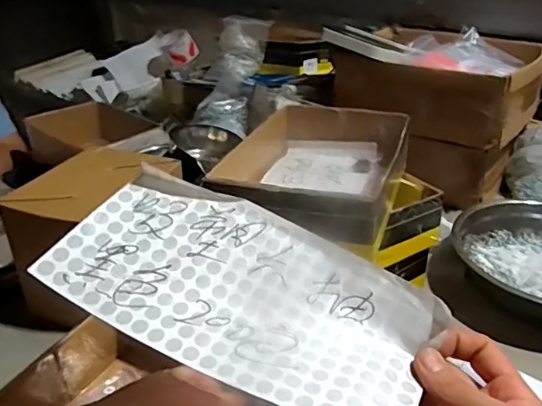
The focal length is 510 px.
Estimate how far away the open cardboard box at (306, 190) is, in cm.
59.4
